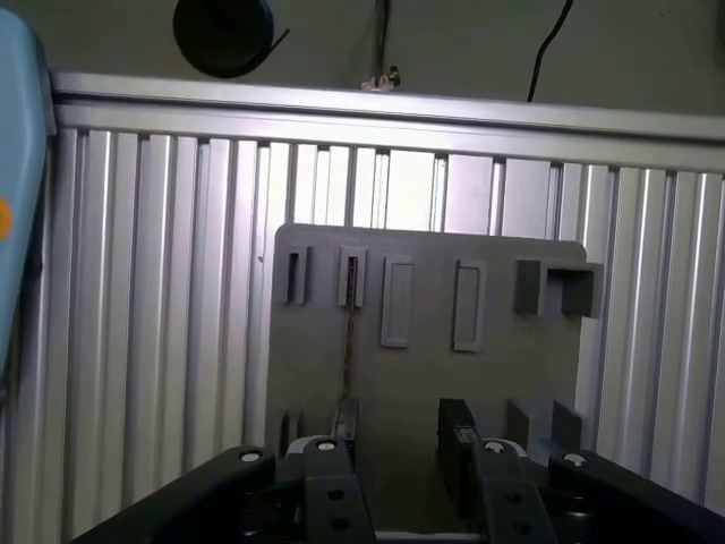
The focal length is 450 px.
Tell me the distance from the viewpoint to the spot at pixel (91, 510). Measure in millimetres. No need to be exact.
301
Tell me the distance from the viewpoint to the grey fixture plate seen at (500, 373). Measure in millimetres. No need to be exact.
296
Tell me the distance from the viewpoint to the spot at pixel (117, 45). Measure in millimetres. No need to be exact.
1076
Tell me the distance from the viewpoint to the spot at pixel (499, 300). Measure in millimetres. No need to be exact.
294
